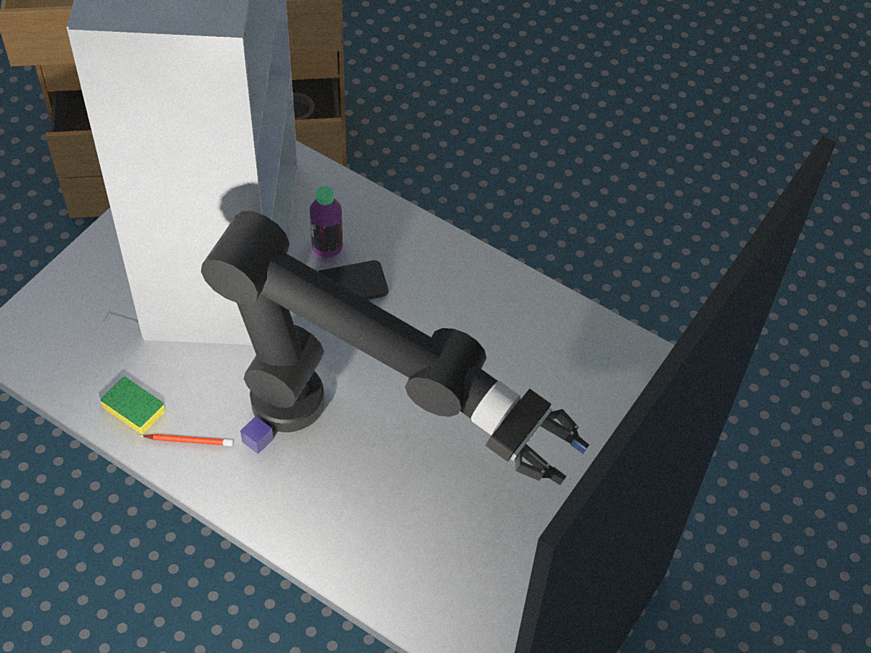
Can you tell how far the block at column 256, row 434 is from the camera? In meters, please.
2.13 m.
Which is nearer to us in this shot, the bottle at column 326, row 223 or point column 727, row 651?
The bottle at column 326, row 223.
How far is the sponge at column 133, row 405 from me, looking through this camera? In meters, please.
2.17 m.
Measure point column 228, row 282 to the pen at column 189, row 440, straight line. In meters, please.
0.36 m.
From the camera, how far is the pen at column 189, row 440? In meters, please.
2.15 m.
What depth does the camera see point column 128, row 190 at? In meters, please.
1.97 m.
How far is point column 339, row 252 from me, looking through this camera? In meters, please.
2.39 m.
Tell which is farther away: point column 738, row 202 or point column 228, row 282.
Point column 738, row 202.
